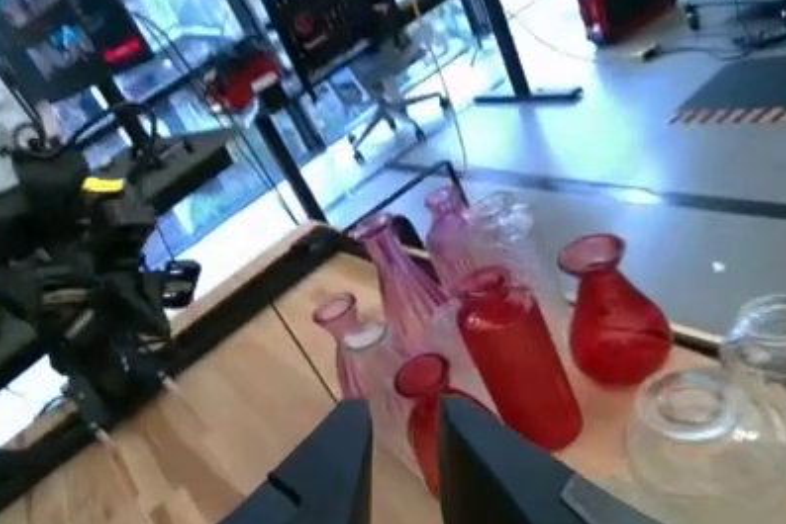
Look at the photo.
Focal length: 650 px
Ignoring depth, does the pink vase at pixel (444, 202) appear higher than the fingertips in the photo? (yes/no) Yes
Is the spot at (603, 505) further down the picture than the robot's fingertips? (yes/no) Yes
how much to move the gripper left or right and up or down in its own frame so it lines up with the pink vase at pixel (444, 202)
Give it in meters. 0.074 m to the right; 0.045 m down
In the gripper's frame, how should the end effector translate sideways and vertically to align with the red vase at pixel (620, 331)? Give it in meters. 0.180 m to the right; 0.110 m down
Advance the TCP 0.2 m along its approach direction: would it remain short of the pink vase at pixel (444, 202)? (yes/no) Yes
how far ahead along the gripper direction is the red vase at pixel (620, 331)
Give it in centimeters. 31.1 cm
